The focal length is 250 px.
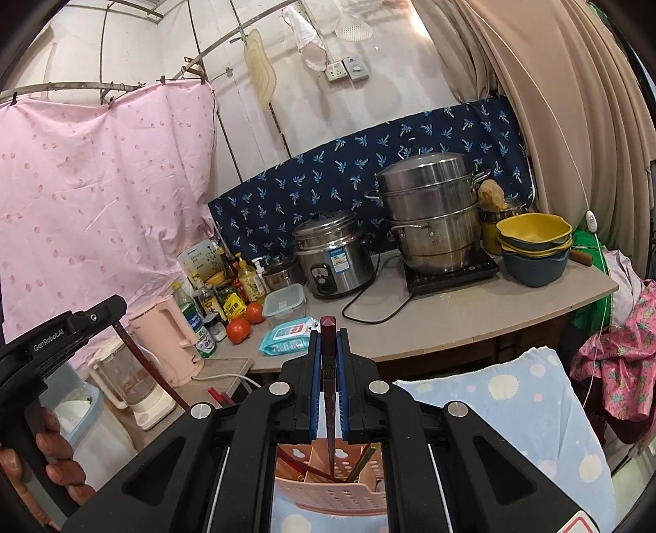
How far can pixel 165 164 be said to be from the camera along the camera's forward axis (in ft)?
2.71

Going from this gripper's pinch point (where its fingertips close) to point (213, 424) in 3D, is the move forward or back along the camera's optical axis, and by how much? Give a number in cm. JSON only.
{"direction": "back", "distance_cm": 6.9}

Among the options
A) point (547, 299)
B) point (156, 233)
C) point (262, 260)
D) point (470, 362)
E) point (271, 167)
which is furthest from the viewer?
point (262, 260)

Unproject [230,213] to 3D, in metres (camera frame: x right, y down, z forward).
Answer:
(-0.479, -0.299, 1.132)

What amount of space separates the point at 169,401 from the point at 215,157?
3.731 ft

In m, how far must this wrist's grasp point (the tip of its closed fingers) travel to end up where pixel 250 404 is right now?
0.07

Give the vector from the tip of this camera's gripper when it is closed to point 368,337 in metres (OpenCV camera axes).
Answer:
(0.094, 0.116, 0.484)

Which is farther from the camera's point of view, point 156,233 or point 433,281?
point 156,233

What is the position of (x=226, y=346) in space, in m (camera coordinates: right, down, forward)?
(-0.357, 0.244, 0.802)

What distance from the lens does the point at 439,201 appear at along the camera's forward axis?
0.58 metres

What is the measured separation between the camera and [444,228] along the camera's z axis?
0.60 meters

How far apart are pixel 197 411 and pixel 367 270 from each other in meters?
0.82

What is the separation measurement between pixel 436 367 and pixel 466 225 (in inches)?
15.47

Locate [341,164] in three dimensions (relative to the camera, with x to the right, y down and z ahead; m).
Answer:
(0.045, -0.436, 0.933)

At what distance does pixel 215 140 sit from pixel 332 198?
0.72 meters

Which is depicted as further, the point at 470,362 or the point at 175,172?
the point at 175,172

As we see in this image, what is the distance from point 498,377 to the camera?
1.225ft

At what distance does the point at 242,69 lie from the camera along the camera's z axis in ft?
2.94

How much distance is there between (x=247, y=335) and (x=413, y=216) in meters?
0.63

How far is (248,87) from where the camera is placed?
94.1 cm

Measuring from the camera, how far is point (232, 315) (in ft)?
3.08

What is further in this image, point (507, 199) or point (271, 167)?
point (271, 167)

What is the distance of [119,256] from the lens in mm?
634

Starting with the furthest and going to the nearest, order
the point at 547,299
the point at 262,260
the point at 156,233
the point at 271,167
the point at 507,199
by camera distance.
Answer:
1. the point at 262,260
2. the point at 271,167
3. the point at 156,233
4. the point at 507,199
5. the point at 547,299

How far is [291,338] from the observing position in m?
0.65

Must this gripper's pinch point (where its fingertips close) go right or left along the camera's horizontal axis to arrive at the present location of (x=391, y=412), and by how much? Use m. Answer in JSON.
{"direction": "right", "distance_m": 0.017}

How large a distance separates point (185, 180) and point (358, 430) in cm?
116.9
